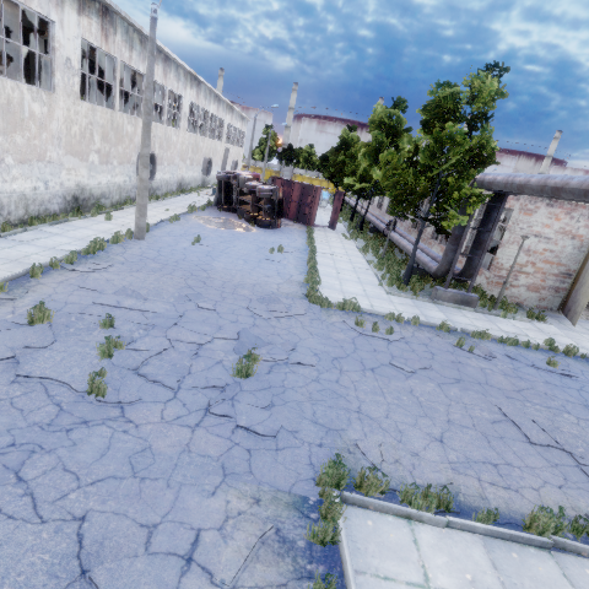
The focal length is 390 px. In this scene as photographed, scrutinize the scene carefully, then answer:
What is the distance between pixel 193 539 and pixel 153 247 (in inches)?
556

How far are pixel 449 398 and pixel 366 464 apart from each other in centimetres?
378

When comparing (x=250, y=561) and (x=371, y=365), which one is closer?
(x=250, y=561)

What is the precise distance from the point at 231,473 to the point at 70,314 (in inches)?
235

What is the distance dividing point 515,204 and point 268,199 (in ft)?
46.6

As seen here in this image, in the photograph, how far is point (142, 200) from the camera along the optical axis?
1695 centimetres

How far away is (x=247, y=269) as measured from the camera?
16.4 metres

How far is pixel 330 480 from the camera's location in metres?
5.61

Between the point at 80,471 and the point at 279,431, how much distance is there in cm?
321

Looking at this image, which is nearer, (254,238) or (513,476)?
(513,476)

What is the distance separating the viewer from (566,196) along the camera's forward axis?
11.0 metres

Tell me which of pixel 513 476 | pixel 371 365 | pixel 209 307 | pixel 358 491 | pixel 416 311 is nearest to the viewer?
pixel 358 491

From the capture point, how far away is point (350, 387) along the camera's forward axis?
29.2ft

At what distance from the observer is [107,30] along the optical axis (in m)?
19.8

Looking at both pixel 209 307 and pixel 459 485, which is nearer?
pixel 459 485

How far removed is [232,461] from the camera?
5877mm

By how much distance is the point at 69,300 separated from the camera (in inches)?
395

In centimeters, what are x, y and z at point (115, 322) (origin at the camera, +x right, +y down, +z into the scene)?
(-439, 68, 925)

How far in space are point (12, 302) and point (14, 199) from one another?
830 cm

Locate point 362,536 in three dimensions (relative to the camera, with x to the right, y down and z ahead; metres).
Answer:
(0.89, 3.22, 5.16)

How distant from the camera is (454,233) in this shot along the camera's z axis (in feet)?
57.0

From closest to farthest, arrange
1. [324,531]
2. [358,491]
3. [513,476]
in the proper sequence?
[324,531]
[358,491]
[513,476]

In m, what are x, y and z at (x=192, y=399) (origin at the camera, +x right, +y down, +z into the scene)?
(-1.94, 1.98, 7.14)
